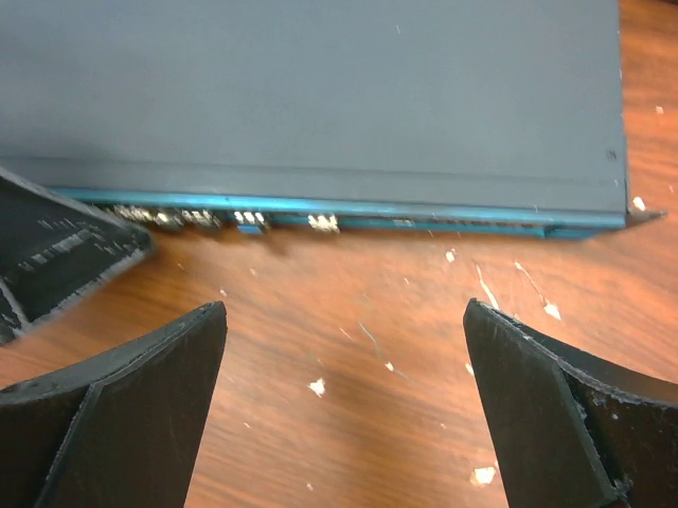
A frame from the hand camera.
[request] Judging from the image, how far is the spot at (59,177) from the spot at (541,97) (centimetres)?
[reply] I get 25.7 cm.
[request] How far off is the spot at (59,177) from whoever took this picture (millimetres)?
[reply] Depth: 222 mm.
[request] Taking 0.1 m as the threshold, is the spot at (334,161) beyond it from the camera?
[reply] yes
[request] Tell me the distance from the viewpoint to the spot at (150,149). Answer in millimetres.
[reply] Close to 220 mm.
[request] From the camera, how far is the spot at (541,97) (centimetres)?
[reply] 21.0 cm from the camera.
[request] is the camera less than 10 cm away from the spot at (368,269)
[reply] no
